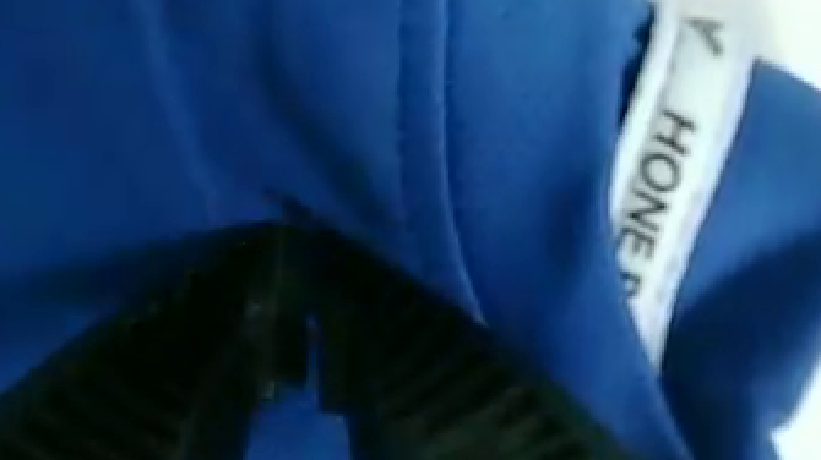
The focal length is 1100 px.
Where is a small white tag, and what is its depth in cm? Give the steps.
Pixel: (687, 108)
Edge pixels: (628, 305), (711, 20)
Size in the image = √((711 − 628)² + (305 − 20)²) = 297 px
Actual size ≈ 3.3 cm
Depth = focal length × actual size / size in the image = 1100 × 3.3 / 297 = 12.2 cm
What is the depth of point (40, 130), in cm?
12.0
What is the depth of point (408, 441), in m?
0.096
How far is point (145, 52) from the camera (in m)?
0.119
